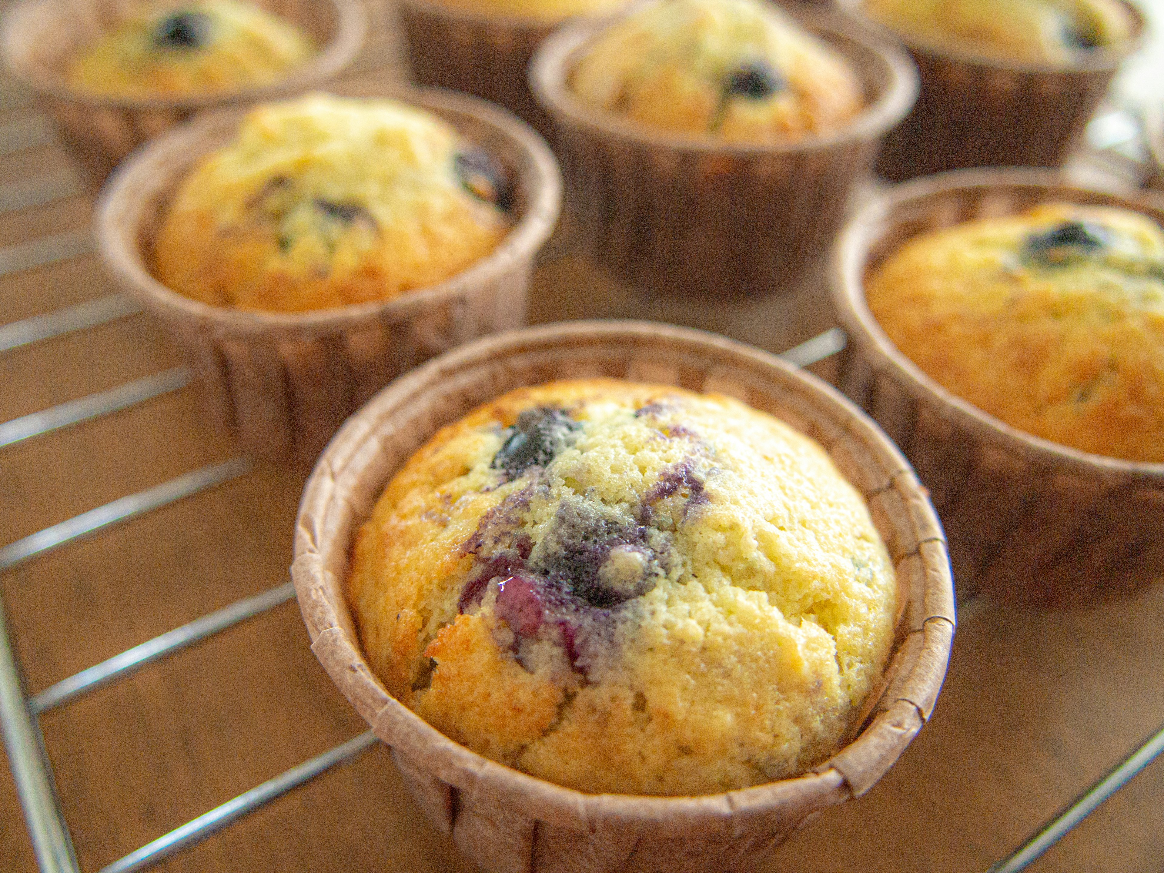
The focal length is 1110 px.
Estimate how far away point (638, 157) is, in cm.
18.3
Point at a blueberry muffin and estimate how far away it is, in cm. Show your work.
Position in the image: (627, 588)
Endpoints: (353, 551), (893, 625)
Span in the image = √((893 - 353)² + (625 - 551)²) = 545 px
Actual span ≈ 5.7 cm
Distance from the camera = focal length · actual span / span in the image = 1110 · 5.7 / 545 = 11.6 cm
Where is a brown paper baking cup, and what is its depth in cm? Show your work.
Position in the image: (324, 345)
Endpoints: (163, 324), (547, 236)
Span in the image = √((547 - 163)² + (324 - 236)²) = 394 px
Actual span ≈ 5.6 cm
Distance from the camera = focal length · actual span / span in the image = 1110 · 5.6 / 394 = 15.8 cm
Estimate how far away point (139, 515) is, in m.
0.174
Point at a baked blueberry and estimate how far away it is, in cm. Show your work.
Position in the image: (534, 440)
Endpoints: (494, 468), (568, 416)
Span in the image = √((568 - 494)² + (468 - 416)²) = 90 px
Actual span ≈ 1.1 cm
Distance from the camera = focal length · actual span / span in the image = 1110 · 1.1 / 90 = 13.6 cm
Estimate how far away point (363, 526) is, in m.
0.131
